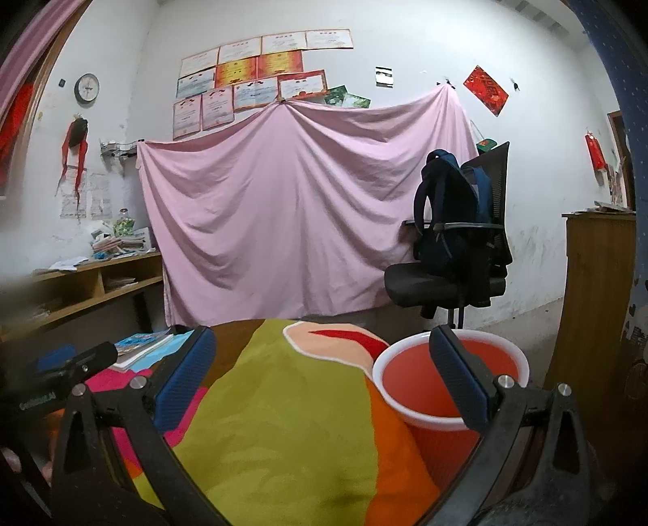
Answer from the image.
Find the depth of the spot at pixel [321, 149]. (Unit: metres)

Roughly 1.161 metres from the viewpoint.

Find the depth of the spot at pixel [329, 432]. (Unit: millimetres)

212 millimetres, roughly.

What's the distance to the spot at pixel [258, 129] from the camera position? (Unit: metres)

About 1.139 metres from the camera.

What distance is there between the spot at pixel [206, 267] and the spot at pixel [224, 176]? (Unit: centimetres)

~47.1 centimetres

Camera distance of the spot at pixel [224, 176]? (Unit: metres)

Its depth is about 1.150 metres.

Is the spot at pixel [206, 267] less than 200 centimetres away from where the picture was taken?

yep

